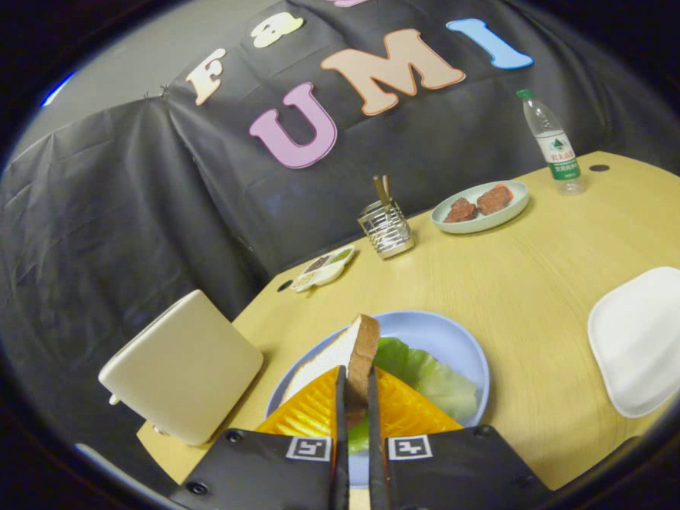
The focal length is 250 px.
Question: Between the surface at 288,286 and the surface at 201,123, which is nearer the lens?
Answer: the surface at 288,286

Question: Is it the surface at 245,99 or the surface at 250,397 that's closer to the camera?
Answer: the surface at 250,397

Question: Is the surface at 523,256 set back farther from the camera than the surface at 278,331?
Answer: no

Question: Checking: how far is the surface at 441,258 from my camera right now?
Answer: 37.8 centimeters

